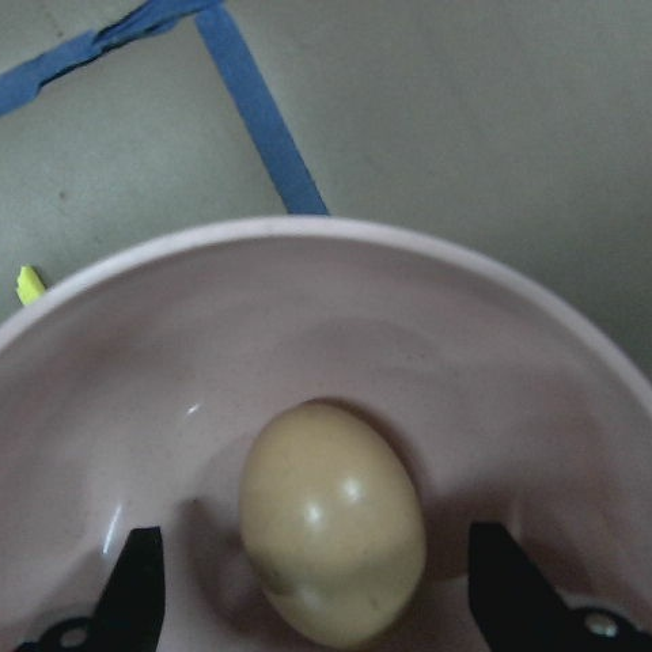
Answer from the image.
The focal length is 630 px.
<question>what sideways move puts the gripper in line with the tiny yellow scrap @ (27, 284)?</question>
<answer>Left 3.0in</answer>
<question>Find the gripper displacement, left-right and up-down in the camera view, that aligns it with the tan egg @ (332, 537).</question>
<answer>Right 0.1in, then up 0.5in</answer>
<question>What's the move from fingertips to the pink bowl @ (235, 353), per gripper axis?</question>
<answer>Left 0.8in, then up 2.0in, then forward 0.1in</answer>
